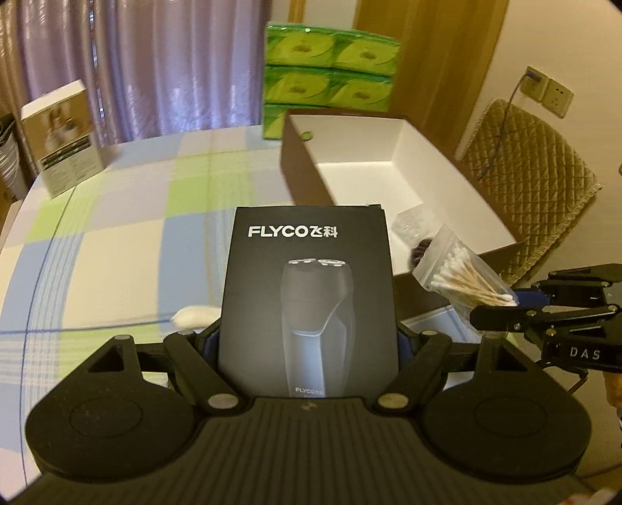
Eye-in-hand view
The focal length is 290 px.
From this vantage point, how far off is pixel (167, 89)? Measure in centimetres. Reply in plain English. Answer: The camera is 114.6 cm from pixel (167, 89).
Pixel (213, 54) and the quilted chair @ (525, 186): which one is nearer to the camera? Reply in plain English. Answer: The quilted chair @ (525, 186), it seems.
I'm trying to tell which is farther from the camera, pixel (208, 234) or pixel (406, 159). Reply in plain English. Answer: Pixel (406, 159), by depth.
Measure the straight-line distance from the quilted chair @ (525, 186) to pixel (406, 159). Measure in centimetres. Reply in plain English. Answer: They're about 41.5 cm apart.
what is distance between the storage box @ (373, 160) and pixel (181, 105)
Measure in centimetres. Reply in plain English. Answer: Around 114.4 cm.
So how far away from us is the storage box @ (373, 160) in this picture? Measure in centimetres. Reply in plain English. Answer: 57.6 cm or so.
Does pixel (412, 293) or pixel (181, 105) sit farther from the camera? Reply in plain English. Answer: Pixel (181, 105) is deeper.
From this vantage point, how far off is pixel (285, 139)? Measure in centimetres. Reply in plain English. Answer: Roughly 45.8 cm.
